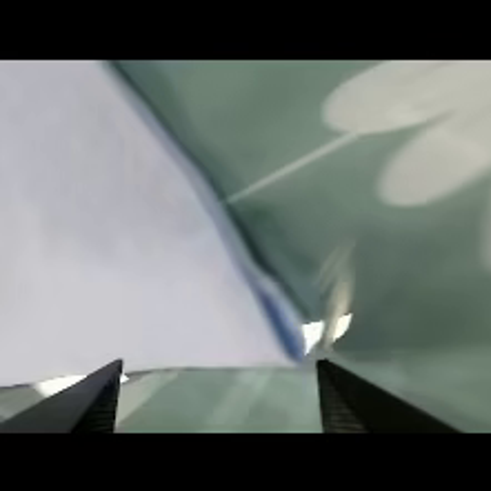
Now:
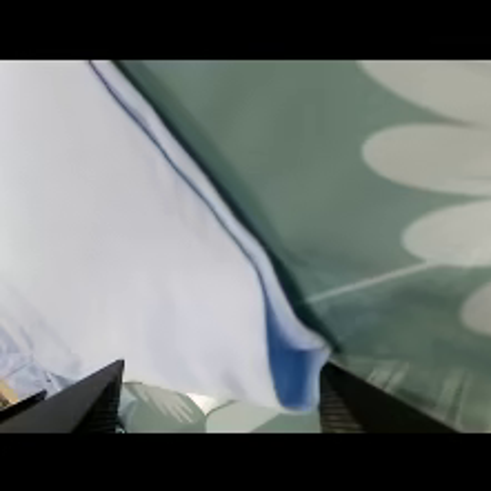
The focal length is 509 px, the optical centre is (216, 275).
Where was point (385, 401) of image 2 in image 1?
on the gripper
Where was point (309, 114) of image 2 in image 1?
out of view
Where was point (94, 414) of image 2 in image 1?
on the gripper
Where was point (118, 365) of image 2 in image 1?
on the gripper
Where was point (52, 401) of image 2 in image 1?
on the gripper
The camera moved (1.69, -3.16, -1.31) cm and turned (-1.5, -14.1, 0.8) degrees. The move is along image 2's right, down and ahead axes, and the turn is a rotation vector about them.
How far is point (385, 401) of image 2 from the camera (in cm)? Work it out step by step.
In image 1: it moves with the camera, so can't triangulate
Depth ≈ 15.2 cm
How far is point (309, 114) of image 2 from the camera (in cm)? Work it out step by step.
In image 1: out of view, so can't triangulate
Depth ≈ 11.3 cm
